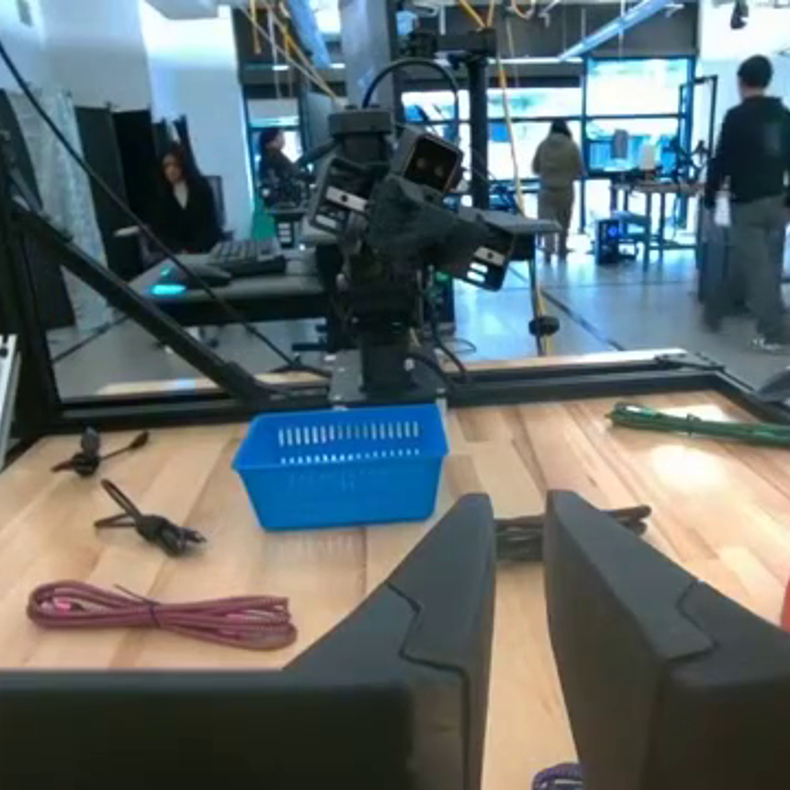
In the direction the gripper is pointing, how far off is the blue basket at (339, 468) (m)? 0.353 metres
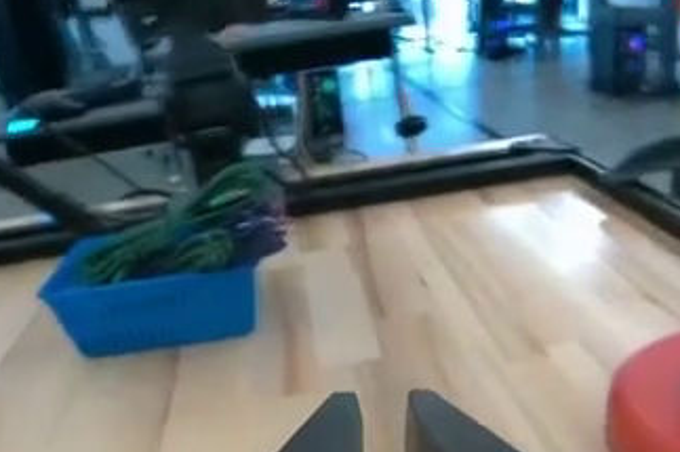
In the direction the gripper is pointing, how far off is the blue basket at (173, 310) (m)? 0.338 metres
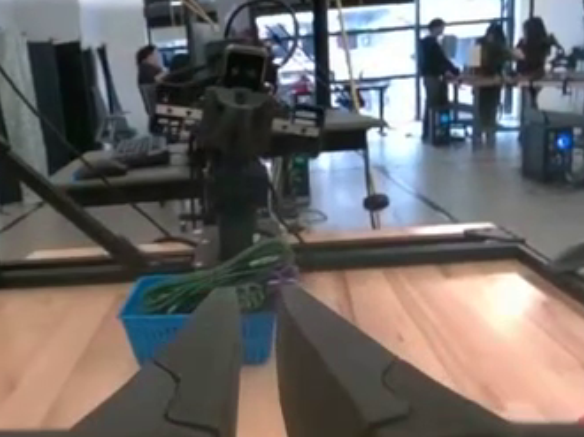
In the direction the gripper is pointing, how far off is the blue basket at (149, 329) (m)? 0.358 metres
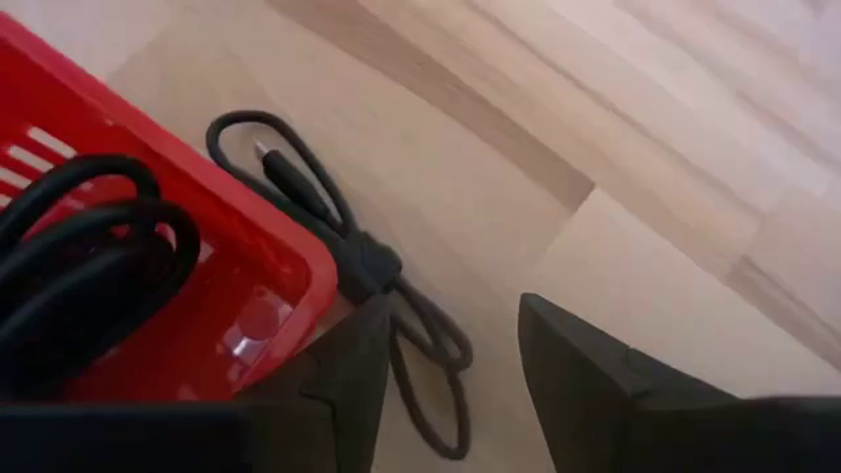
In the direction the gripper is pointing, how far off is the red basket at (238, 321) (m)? 0.016 metres
